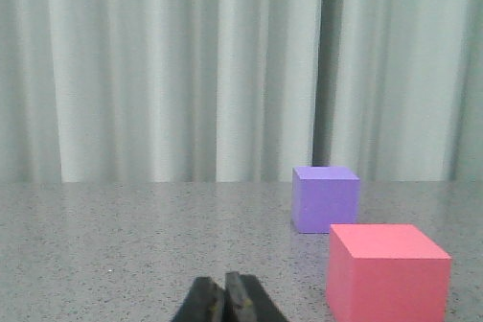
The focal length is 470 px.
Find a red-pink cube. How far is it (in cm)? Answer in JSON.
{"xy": [389, 273], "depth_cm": 28.7}
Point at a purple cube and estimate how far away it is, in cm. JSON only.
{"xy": [325, 192], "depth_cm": 48.1}
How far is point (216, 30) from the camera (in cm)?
67.6
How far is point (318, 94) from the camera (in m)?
0.71
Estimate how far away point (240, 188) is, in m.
0.67
